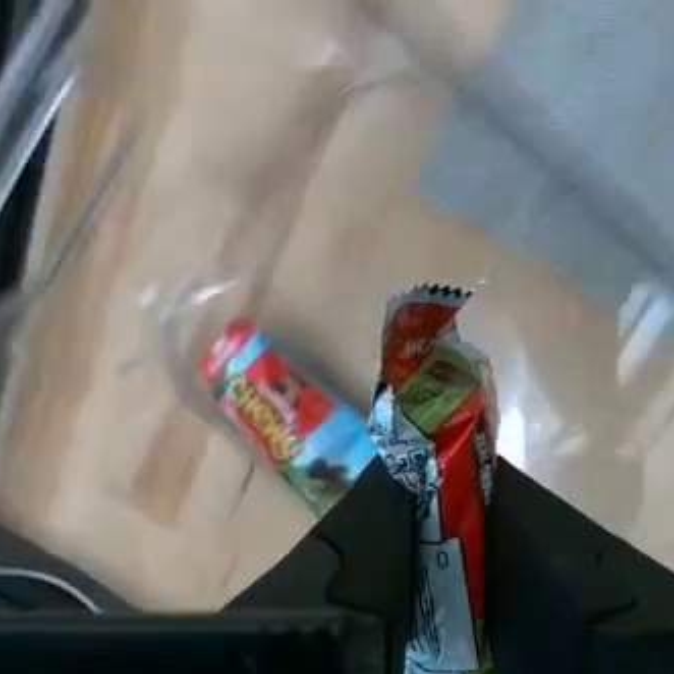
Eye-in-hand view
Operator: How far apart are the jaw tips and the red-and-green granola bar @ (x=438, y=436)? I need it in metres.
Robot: 0.029 metres.
